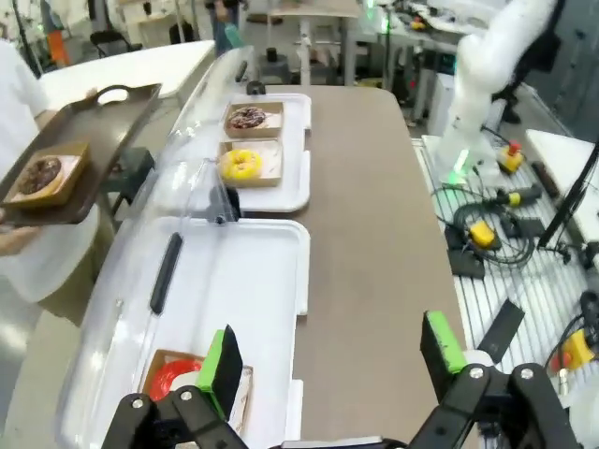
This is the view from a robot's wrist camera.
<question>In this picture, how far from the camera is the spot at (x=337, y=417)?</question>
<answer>Depth: 15.7 inches.</answer>
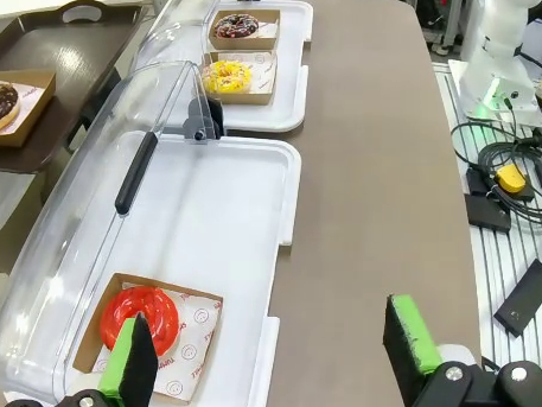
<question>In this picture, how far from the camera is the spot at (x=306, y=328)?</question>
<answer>Depth: 19.2 inches.</answer>
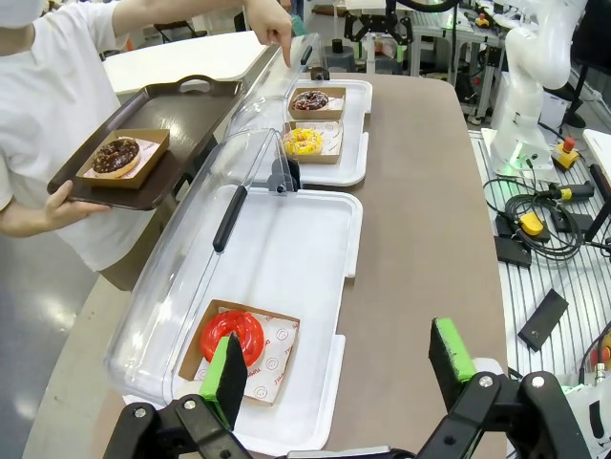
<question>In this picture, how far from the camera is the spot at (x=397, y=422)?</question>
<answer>Depth: 15.8 inches.</answer>
